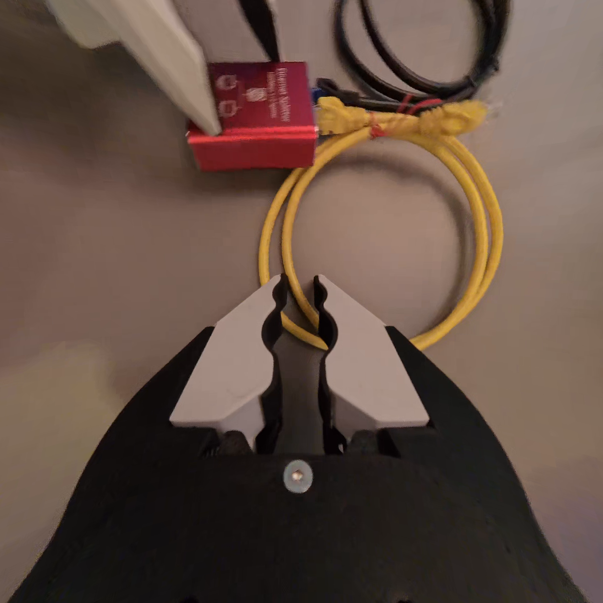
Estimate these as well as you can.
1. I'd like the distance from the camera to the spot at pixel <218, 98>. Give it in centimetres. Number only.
12.5
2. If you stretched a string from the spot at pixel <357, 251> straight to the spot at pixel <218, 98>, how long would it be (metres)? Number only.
0.109
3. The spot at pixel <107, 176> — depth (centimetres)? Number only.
15.2
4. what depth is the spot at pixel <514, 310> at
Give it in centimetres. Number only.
16.4
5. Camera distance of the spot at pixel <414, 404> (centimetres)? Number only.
6.8
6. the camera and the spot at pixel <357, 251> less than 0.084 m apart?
no
